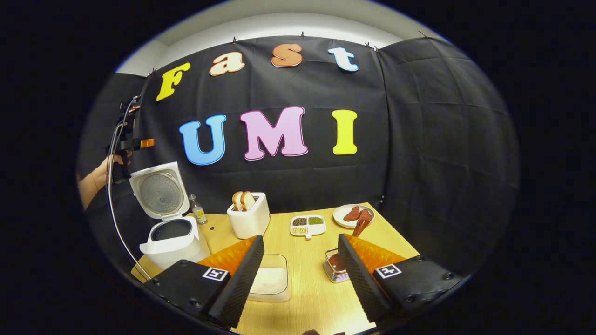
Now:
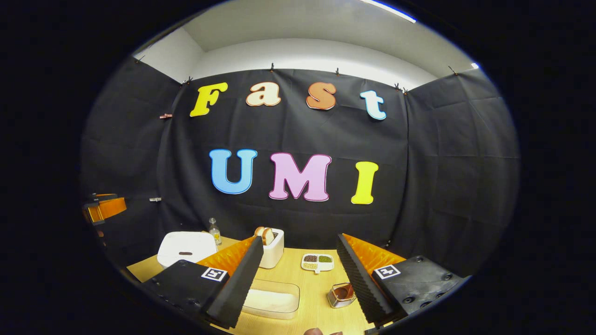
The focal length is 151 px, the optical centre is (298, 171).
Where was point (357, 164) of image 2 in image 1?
[334, 113]
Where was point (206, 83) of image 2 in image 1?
[170, 69]
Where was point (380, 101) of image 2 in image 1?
[350, 56]
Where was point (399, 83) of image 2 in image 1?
[369, 42]
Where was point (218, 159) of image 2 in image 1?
[188, 132]
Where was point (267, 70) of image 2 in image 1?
[229, 44]
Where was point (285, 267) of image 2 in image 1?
[273, 235]
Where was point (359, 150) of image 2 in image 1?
[333, 99]
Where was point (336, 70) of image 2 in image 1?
[301, 34]
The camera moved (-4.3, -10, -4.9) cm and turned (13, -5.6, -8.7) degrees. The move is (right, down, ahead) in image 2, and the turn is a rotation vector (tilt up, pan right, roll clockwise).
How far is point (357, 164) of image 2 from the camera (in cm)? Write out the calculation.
In image 1: (334, 113)
Lens distortion: too large to triangulate
Depth ≈ 88.5 cm
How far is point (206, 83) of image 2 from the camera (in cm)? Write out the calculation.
In image 1: (170, 69)
Lens distortion: too large to triangulate
Depth ≈ 82.2 cm
